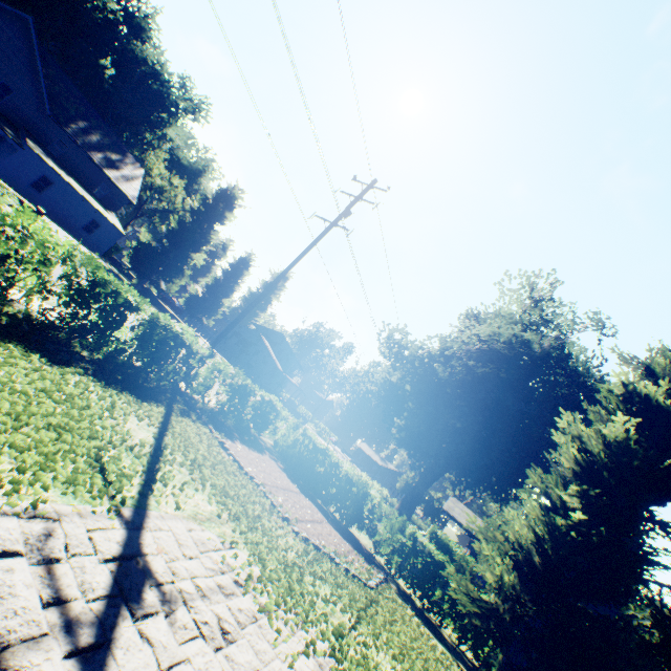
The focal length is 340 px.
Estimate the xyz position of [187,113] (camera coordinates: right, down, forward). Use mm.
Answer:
(-21750, -32510, 49188)

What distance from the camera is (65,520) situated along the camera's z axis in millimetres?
3477

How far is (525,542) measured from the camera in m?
9.27

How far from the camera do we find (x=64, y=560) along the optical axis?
3090mm

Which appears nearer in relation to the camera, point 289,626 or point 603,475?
point 289,626

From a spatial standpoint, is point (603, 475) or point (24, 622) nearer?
point (24, 622)

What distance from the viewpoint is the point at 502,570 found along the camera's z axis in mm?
8500

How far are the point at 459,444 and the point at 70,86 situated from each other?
50781 millimetres

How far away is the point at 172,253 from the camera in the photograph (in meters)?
35.7

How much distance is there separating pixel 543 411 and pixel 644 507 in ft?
60.4

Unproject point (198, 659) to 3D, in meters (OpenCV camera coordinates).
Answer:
(-1.33, 3.16, 3.27)

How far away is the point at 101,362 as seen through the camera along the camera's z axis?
8188 mm

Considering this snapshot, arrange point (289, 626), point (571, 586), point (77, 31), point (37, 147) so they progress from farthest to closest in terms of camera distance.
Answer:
point (77, 31), point (37, 147), point (571, 586), point (289, 626)

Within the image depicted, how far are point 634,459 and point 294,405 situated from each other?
60.0 metres

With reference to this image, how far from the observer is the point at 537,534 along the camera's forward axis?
9594 mm

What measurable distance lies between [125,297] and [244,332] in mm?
48510

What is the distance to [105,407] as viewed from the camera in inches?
249

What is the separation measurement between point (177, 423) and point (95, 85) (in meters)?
47.6

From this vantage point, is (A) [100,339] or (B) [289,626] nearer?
(B) [289,626]

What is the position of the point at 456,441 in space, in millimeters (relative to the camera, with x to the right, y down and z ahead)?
(8905, 7826, 24672)

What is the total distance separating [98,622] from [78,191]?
39295 mm

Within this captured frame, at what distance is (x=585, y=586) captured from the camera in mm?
8539

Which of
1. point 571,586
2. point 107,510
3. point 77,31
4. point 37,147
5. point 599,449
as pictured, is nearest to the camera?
point 107,510
